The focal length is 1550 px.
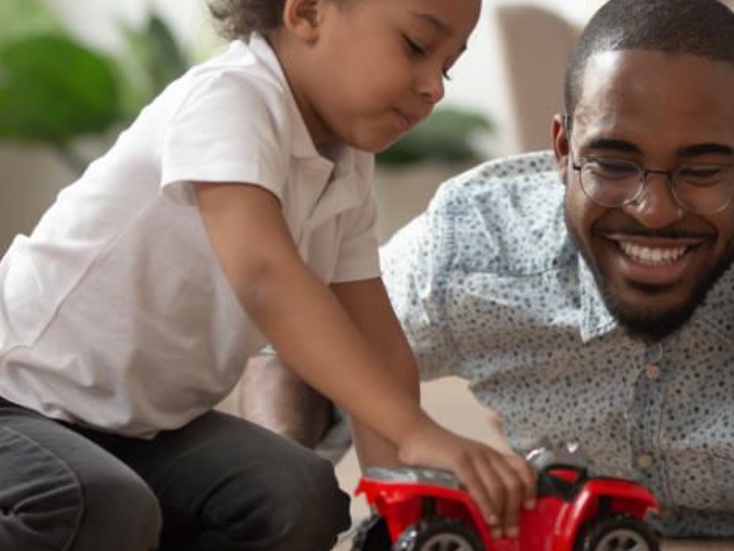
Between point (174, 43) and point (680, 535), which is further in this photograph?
point (174, 43)

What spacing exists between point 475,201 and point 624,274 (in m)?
0.29

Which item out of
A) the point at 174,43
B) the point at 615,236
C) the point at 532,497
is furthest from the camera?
the point at 174,43

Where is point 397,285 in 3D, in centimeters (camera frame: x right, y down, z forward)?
(4, 1, 185)

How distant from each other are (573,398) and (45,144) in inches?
116

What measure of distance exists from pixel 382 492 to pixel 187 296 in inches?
12.4

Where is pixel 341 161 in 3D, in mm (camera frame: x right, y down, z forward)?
(-25, -113, 1530)

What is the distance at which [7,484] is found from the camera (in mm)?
1447

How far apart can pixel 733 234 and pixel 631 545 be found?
0.37m

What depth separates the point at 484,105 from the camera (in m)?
4.64

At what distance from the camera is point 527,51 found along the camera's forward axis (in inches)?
133

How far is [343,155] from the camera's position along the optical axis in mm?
1532

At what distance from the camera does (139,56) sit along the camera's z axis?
14.4 ft

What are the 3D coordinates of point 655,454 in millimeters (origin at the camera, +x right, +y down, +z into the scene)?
(313, 194, 1678)

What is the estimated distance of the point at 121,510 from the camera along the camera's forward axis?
4.65ft

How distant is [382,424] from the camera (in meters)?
1.30

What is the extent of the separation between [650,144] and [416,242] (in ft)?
1.41

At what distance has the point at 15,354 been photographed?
60.4 inches

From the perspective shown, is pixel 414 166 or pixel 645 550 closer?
pixel 645 550

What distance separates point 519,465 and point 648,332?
14.7 inches

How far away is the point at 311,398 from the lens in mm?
1915

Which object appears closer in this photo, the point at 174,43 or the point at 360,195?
the point at 360,195

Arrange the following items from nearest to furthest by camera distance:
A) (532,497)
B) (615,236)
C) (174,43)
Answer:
1. (532,497)
2. (615,236)
3. (174,43)
